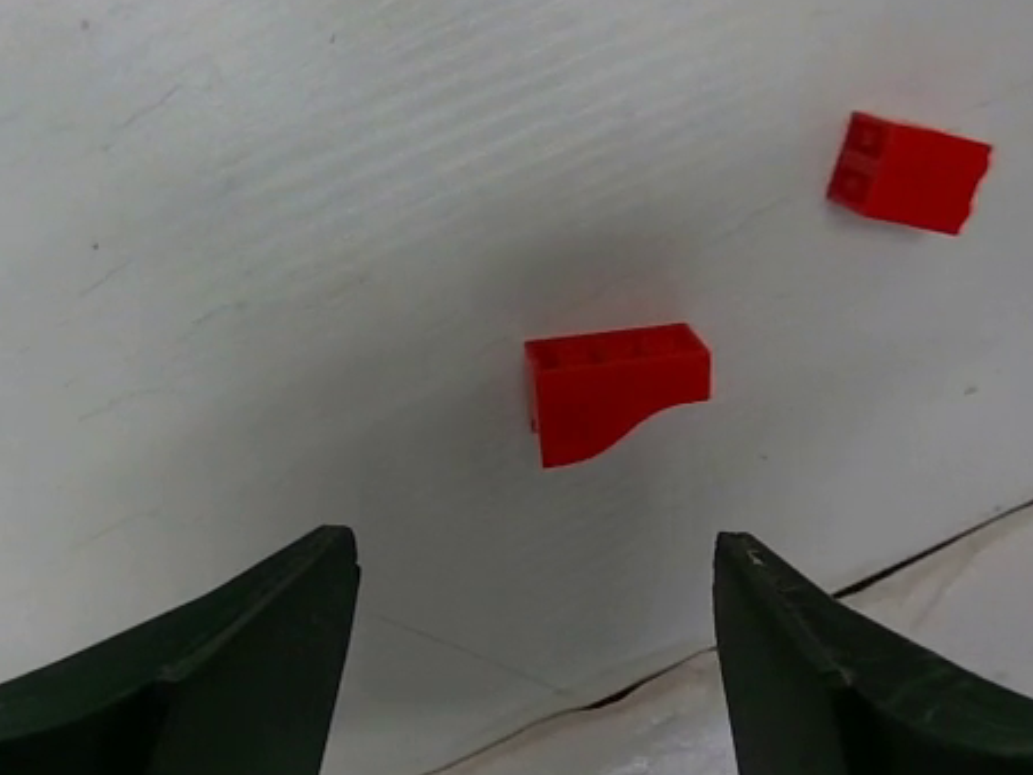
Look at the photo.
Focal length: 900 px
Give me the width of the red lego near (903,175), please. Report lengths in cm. approx. 1.6 cm
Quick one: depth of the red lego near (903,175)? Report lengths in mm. approx. 151 mm
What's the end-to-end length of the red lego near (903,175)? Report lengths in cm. approx. 2.4 cm
